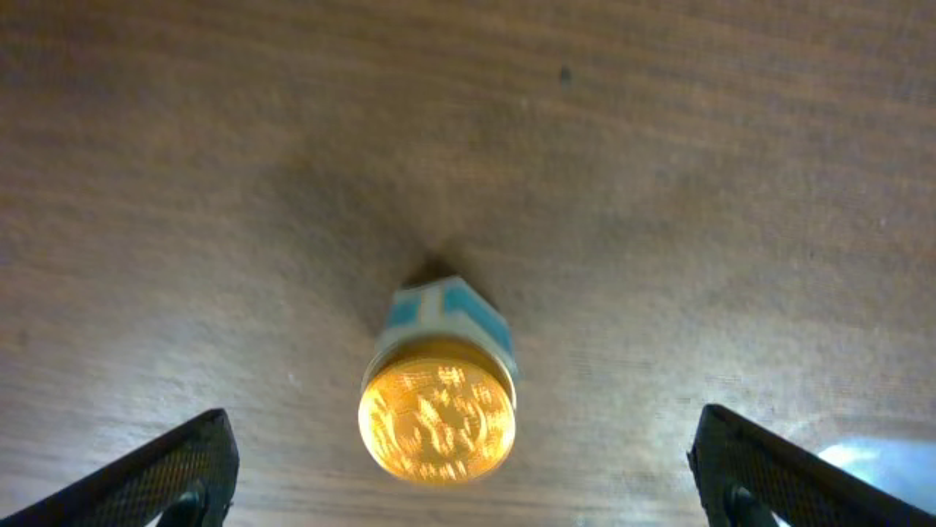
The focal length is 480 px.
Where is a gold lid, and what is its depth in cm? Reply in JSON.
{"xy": [436, 423], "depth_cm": 11.8}
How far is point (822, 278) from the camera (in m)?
0.172
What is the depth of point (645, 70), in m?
0.152
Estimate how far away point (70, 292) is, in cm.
16.9
